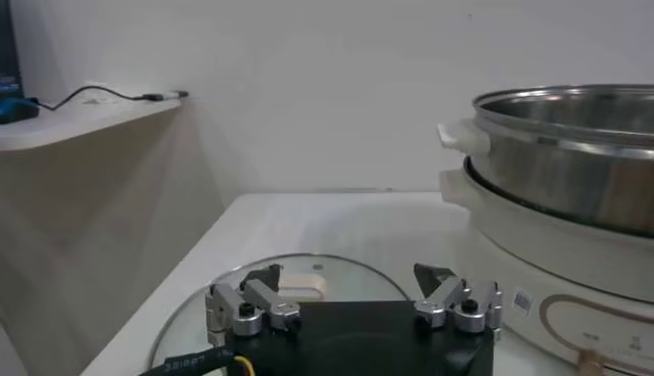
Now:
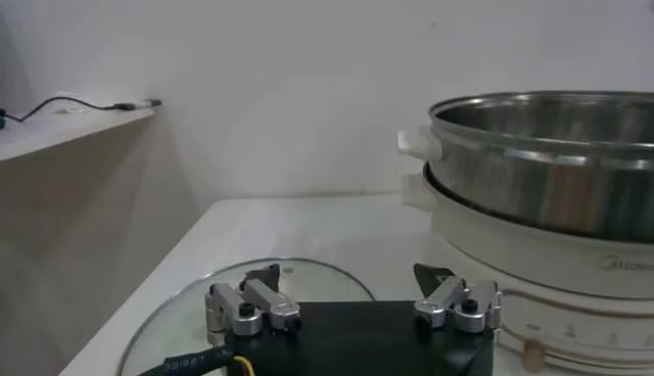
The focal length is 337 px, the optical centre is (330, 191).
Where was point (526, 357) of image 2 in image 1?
[581, 369]
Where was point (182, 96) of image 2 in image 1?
[209, 88]
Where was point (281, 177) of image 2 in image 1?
[306, 172]
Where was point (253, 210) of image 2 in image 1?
[278, 205]
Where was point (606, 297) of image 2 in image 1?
out of view
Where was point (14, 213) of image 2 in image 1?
[44, 201]
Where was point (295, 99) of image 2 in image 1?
[323, 92]
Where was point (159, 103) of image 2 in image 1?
[186, 95]
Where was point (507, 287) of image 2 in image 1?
[560, 292]
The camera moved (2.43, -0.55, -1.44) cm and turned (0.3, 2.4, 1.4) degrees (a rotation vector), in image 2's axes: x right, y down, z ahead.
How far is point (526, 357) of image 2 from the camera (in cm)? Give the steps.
In image 1: (581, 369)
Lens distortion: small
With the camera's turn undone = (581, 369) rotated by (-0.3, -2.4, -1.4) degrees = (564, 360)
Disparity in x = 564 - 526 = 38 px
Pixels from centre = 564 - 330 = 234 px
Depth = (focal length × move right - pixels from centre × move ahead) / disparity = (337 × 2.43 - 234 × (-1.44)) / 38 = (818.91 - (-336.96)) / 38 = 1155.87 / 38 = 30.4 cm
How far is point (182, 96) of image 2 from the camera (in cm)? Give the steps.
In image 1: (209, 88)
Lens distortion: small
With the camera's turn undone = (209, 88) rotated by (-0.3, -2.4, -1.4) degrees = (191, 91)
Disparity in x = 191 - 182 = 9 px, too small to triangulate
Depth by eye ≈ 67.4 cm
